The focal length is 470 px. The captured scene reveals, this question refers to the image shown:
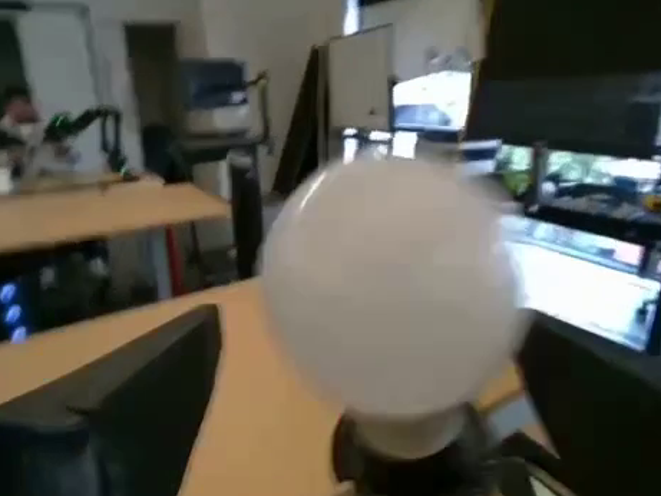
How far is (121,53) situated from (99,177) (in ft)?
4.692

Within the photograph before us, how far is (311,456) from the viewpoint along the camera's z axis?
650 millimetres

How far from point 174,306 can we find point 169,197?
1340mm

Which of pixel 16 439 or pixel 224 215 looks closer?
pixel 16 439

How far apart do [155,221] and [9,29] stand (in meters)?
2.547

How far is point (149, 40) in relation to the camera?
3.649 meters

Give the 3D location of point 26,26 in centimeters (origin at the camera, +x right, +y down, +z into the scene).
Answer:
(-223.3, -162.7, 334.1)

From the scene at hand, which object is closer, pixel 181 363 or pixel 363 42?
pixel 181 363

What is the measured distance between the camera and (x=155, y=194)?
2.412 meters

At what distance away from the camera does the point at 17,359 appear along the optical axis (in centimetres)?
90.9

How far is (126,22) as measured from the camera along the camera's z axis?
3.597 m

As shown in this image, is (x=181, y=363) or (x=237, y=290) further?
(x=237, y=290)

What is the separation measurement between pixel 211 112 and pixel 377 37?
1276 millimetres

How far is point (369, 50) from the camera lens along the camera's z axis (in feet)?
10.901

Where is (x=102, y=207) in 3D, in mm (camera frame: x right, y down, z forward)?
(-1087, -194, 2184)

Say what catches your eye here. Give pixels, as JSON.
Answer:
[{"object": "dark collar", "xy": [413, 476]}]

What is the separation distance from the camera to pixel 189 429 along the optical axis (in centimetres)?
9.0

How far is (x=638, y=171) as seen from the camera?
7.521 ft
